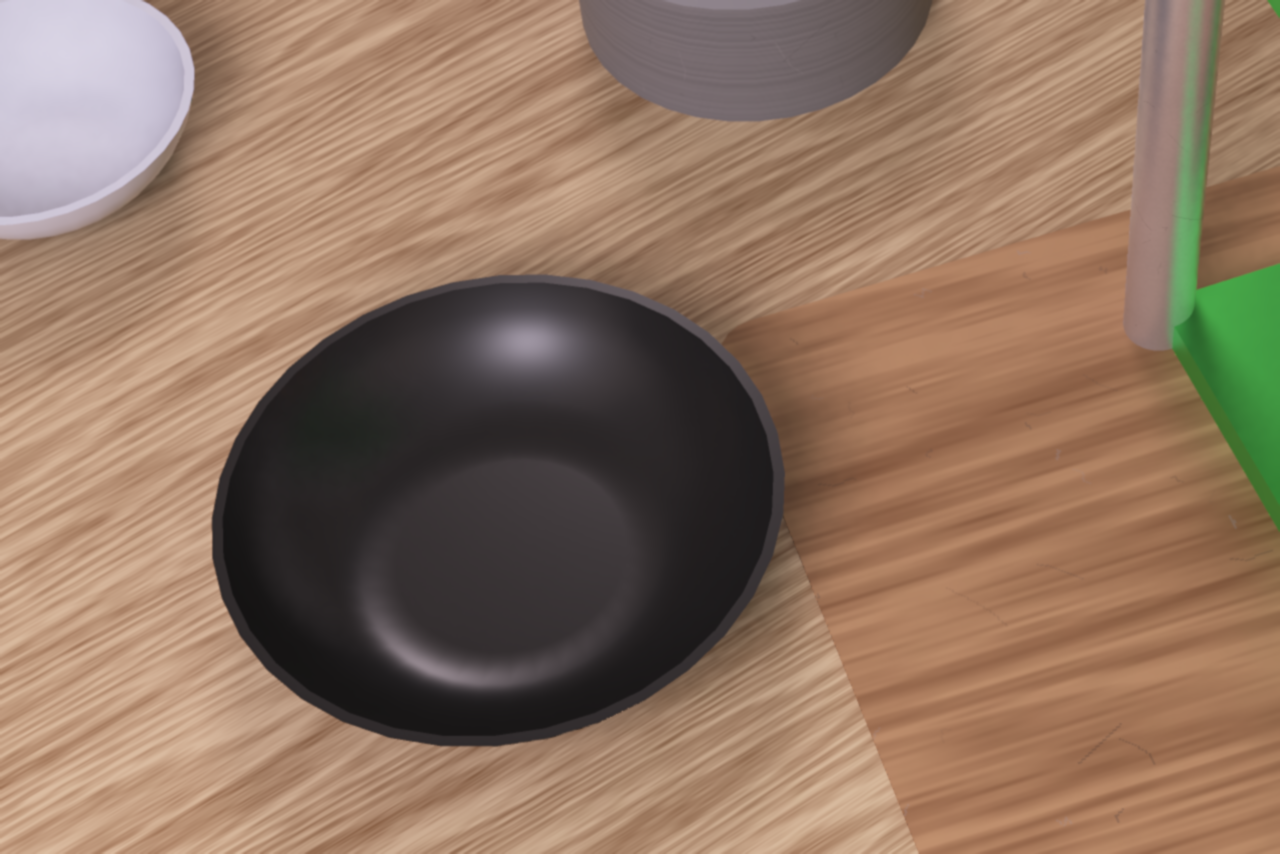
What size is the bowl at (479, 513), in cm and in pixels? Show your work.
True size: about 15.4 cm
Edges: (212, 554), (783, 467)
Size in the image = sqrt((783 - 212)^2 + (554 - 467)^2) = 578 px
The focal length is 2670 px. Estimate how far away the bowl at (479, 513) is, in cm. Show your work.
Depth = focal length * true size / size in the image = 2670 * 15.4 / 578 = 71.1 cm
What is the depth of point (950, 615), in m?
0.71
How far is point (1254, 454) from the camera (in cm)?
72.0
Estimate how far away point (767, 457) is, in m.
0.71
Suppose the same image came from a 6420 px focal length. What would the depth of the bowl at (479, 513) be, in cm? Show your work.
Depth = focal length * true size / size in the image = 6420 * 15.4 / 578 = 171.1 cm
